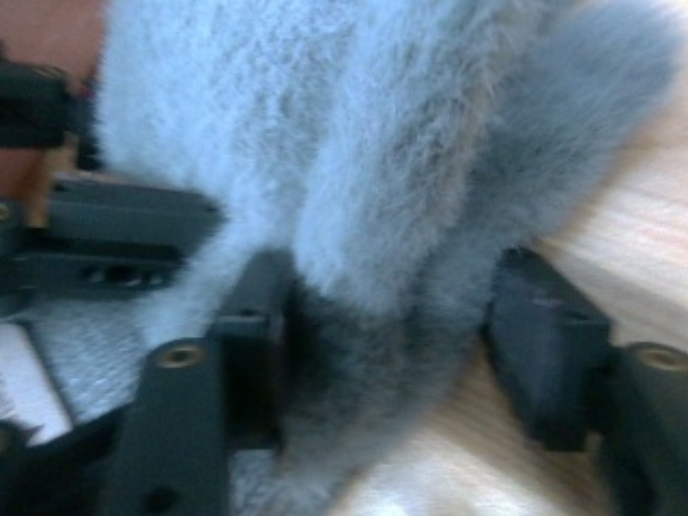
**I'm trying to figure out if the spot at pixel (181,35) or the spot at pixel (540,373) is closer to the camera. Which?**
spot at pixel (540,373)

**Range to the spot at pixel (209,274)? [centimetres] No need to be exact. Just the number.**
12

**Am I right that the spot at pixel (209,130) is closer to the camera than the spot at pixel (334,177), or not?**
no

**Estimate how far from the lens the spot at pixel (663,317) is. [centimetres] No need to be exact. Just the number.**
10

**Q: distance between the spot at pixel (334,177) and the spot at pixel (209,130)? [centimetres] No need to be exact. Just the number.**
4

